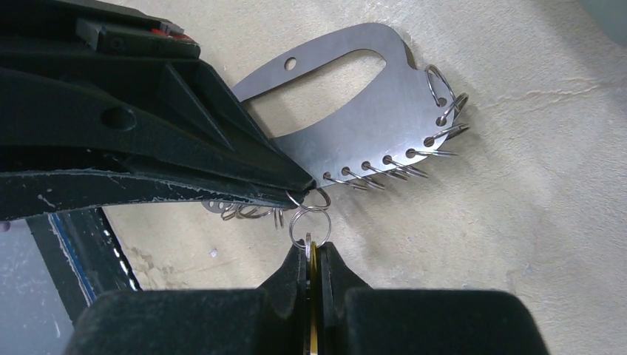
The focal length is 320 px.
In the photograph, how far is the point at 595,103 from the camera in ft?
0.414

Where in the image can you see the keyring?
(369, 140)

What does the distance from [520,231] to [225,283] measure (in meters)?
0.185

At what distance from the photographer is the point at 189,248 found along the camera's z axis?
24.0 cm

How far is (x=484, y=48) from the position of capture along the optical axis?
0.462 ft

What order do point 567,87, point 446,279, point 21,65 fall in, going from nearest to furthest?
point 21,65 < point 567,87 < point 446,279

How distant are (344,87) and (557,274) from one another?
0.133 m

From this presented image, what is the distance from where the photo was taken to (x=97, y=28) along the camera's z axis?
0.357 ft

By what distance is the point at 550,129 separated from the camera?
0.134 meters

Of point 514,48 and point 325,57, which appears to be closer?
point 514,48

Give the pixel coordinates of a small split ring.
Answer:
(309,224)

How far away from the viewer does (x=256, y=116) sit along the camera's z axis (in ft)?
0.651

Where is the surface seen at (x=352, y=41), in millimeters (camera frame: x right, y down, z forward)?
(16, -69, 158)

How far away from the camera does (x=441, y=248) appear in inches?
6.26

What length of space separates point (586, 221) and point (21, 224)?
0.477 m

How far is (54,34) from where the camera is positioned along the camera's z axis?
0.363 ft

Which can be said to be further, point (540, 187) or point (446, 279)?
point (446, 279)

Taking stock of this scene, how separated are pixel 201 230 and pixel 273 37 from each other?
5.53 inches

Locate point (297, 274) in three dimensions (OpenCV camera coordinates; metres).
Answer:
(-0.007, 0.027, 0.095)
